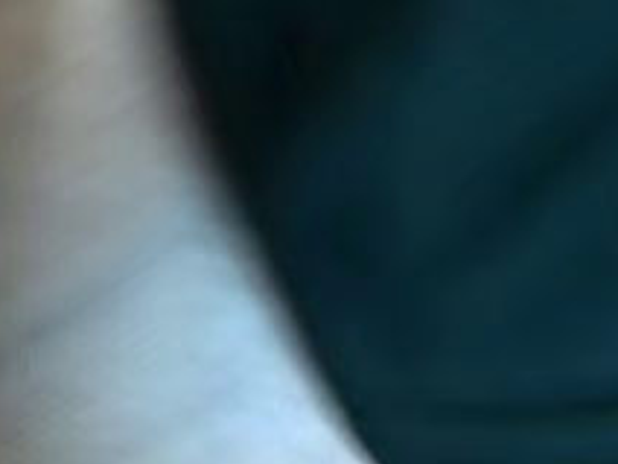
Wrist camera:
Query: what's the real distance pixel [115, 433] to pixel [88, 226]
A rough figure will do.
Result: roughly 6 cm
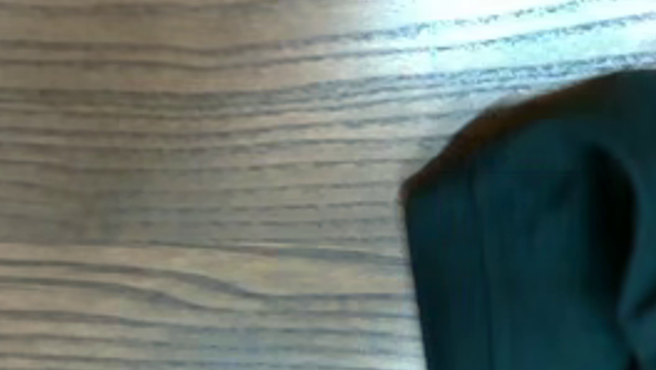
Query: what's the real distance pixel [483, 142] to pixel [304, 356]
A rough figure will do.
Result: roughly 8 cm
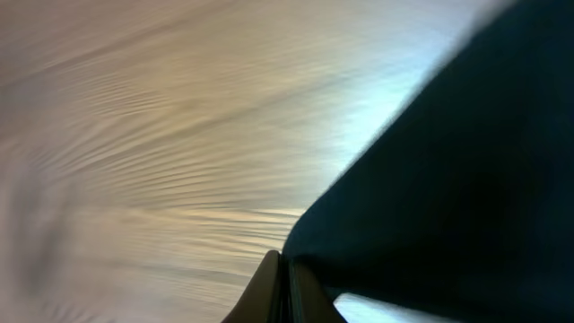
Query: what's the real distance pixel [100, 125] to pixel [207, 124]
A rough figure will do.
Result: roughly 16 cm
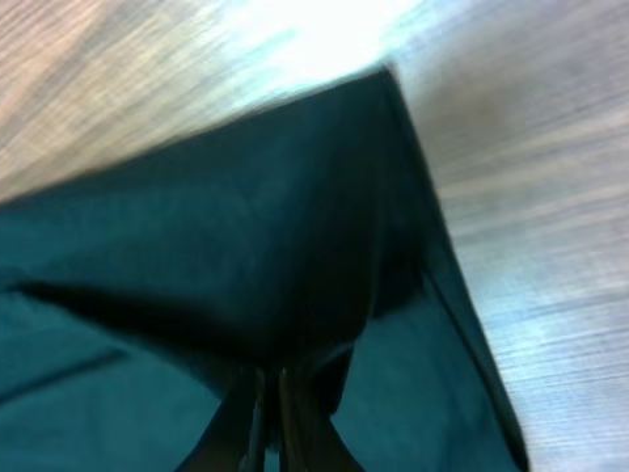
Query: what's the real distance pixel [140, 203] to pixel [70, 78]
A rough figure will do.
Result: roughly 7 cm
